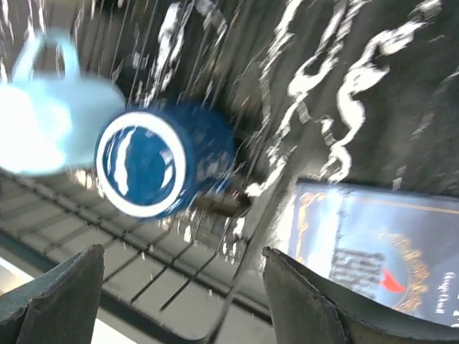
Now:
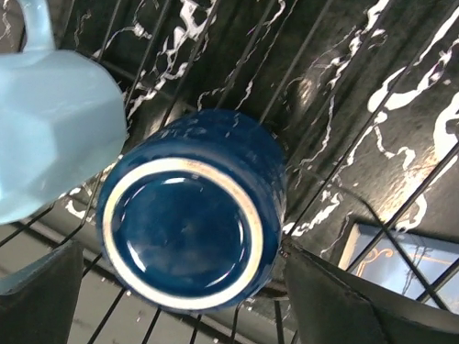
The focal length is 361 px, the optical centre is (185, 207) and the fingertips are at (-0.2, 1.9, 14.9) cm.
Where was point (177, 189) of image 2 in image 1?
[137, 135]
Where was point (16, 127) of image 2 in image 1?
[49, 105]
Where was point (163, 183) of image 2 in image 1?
[130, 131]
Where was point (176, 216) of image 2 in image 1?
[138, 151]
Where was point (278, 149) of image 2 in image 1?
[223, 124]
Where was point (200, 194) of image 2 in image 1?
[149, 136]
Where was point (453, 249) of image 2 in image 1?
[376, 191]
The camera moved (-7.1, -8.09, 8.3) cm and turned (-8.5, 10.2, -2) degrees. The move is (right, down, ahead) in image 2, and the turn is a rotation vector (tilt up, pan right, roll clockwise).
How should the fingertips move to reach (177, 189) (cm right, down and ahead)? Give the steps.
Match in image 1: (137, 135)
Lens distortion: small
Without the rotation = (137, 135) rotated by (8.5, -10.2, 2) degrees = (69, 70)
Parallax in y = 70 − 189 = -119 px
Pixels from centre = 70 − 207 = -137 px
Depth = (focal length × move down − pixels from centre × move ahead) ÷ parallax = (361 × (-8.09) − (-137) × 8.3) ÷ (-119) = (-2920.49 − (-1137.1)) ÷ (-119) = -1783.39 ÷ (-119) = 15.0 cm
Right of the camera = (x − centre x) × depth ÷ focal length = (177 − 185) × 15.0 ÷ 361 = -0.3 cm
Down from the camera = (y − centre y) × depth ÷ focal length = (189 − 207) × 15.0 ÷ 361 = -0.7 cm
From the fingertips = (right, down, depth) − fingertips = (-0.3, -0.7, 15.0) − (-0.2, 1.9, 14.9) = (-0.1, -2.6, 0.1) cm
Would closing now pinch that exact spot? no
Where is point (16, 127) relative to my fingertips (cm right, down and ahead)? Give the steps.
Match in image 1: (49, 105)
Lens distortion: small
Without the rotation = (49, 105) rotated by (8.5, -10.2, 2) degrees = (-37, 24)
Parallax in y = 24 − 127 = -103 px
Pixels from centre = 24 − 207 = -183 px
Depth = (focal length × move down − pixels from centre × move ahead) ÷ parallax = (361 × (-8.09) − (-183) × 8.3) ÷ (-103) = (-2920.49 − (-1518.9)) ÷ (-103) = -1401.59 ÷ (-103) = 13.6 cm
Right of the camera = (x − centre x) × depth ÷ focal length = (16 − 185) × 13.6 ÷ 361 = -6.4 cm
Down from the camera = (y − centre y) × depth ÷ focal length = (127 − 207) × 13.6 ÷ 361 = -3.0 cm
From the fingertips = (right, down, depth) − fingertips = (-6.4, -3.0, 13.6) − (-0.2, 1.9, 14.9) = (-6.2, -4.9, -1.3) cm
Would closing now pinch that exact spot? no
